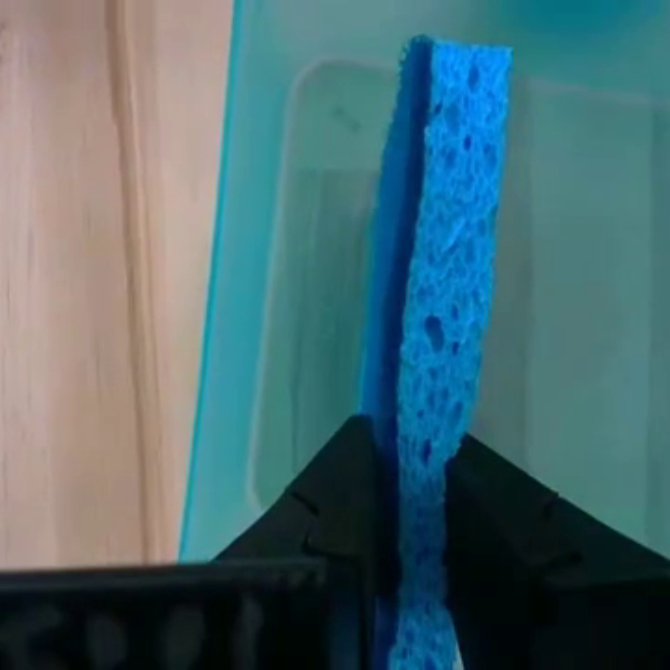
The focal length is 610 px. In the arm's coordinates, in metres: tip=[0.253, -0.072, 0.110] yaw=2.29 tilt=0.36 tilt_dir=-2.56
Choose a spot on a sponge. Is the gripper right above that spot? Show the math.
Sponge: pixel (442, 280)
Where the gripper would land: (369, 395)
Gap right in the picture ≈ 0.002 m
Gap up in the picture ≈ 0.028 m
Picture right, in the arm's axes = (cos(yaw), sin(yaw)) = (cos(2.29), sin(2.29)) = (-0.659, 0.752)
Picture up, in the arm's axes = (-sin(yaw), cos(yaw)) = (-0.752, -0.659)
Move = gap right × picture right + gap up × picture up = 0.002 × (-0.659, 0.752) + 0.028 × (-0.752, -0.659) = (-0.022, -0.017) m
New position = tip + move = (0.253, -0.072) + (-0.022, -0.017) = (0.231, -0.089) m
Length of the move = √((-0.022)² + (-0.017)²) = 0.028 m
Lined up (within 0.02 m)? 0.028 ≥ 0.02, so no
